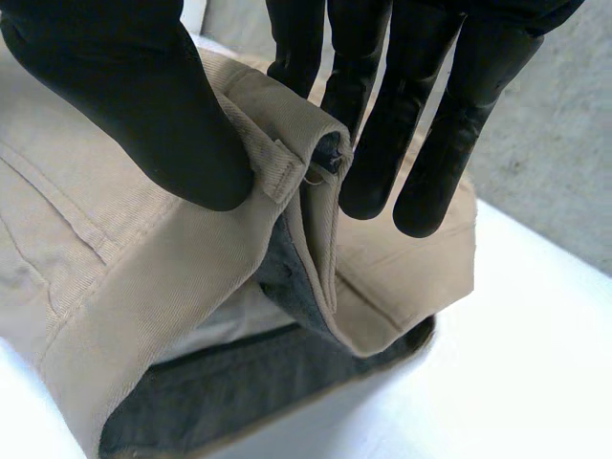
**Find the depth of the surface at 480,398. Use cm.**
around 24.0 cm

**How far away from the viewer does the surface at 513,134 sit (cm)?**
around 60.9 cm

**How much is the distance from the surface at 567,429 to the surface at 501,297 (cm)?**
around 13.7 cm

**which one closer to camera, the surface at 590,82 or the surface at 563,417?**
the surface at 563,417

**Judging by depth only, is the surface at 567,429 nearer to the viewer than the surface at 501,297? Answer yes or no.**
yes

